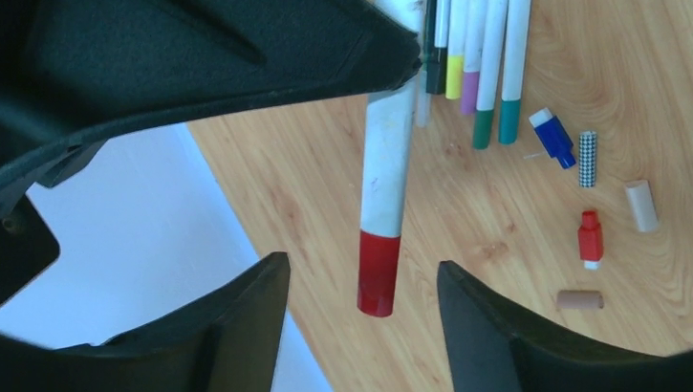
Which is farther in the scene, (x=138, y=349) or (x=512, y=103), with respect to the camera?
(x=512, y=103)

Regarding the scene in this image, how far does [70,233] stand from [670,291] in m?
0.66

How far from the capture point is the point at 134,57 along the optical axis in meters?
0.10

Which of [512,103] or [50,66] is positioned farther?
[512,103]

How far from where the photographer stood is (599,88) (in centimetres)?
24.0

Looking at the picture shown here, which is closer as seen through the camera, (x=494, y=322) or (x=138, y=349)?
(x=138, y=349)

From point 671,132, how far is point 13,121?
0.29 metres

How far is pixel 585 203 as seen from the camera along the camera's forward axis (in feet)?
0.89

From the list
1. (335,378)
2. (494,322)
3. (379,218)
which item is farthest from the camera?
(335,378)

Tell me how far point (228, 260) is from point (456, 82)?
0.50 metres

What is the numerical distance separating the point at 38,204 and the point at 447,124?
54.3 cm

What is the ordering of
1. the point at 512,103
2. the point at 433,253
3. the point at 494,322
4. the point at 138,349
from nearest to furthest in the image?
the point at 138,349 < the point at 494,322 < the point at 512,103 < the point at 433,253

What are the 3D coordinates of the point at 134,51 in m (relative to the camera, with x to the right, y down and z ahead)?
(-0.047, -0.032, 0.095)

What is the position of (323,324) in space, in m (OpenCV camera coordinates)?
(-0.033, 0.190, 0.605)

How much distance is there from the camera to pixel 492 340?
0.08 metres

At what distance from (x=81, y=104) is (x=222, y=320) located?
60mm

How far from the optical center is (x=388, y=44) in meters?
0.10

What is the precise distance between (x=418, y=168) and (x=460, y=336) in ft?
0.86

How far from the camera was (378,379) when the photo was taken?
56.0 cm

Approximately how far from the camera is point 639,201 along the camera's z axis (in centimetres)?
23.8

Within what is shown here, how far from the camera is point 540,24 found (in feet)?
0.82

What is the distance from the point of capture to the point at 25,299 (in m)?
0.52

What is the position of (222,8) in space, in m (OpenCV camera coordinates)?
(-0.027, -0.041, 0.092)
